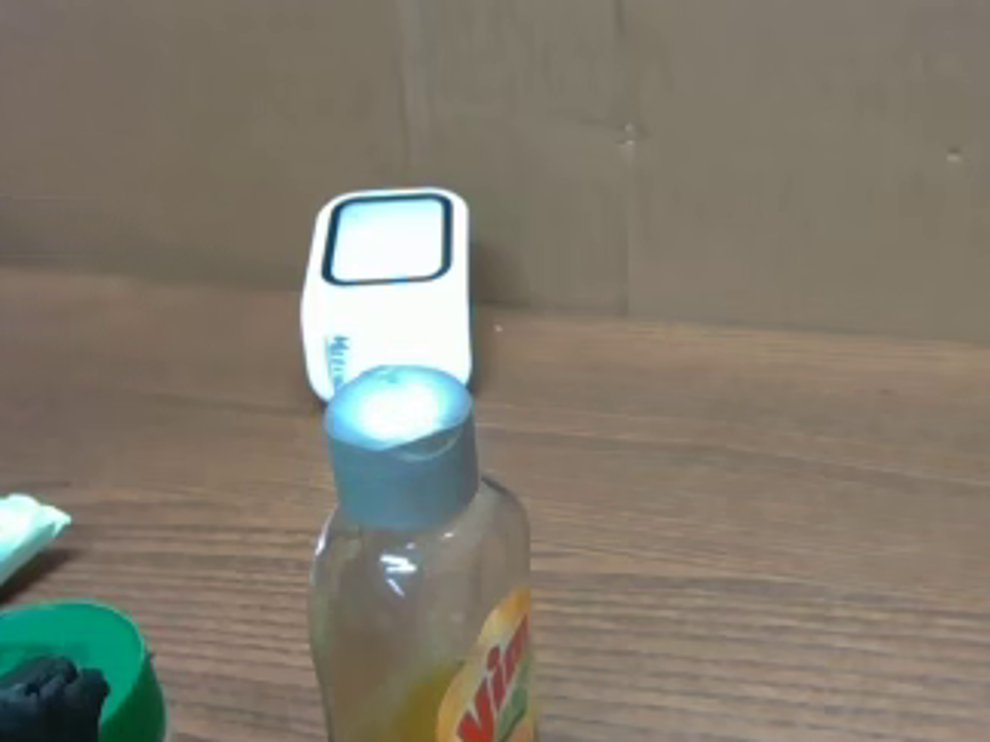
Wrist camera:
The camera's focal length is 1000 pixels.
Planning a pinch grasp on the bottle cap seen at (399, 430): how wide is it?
approx. 29 mm

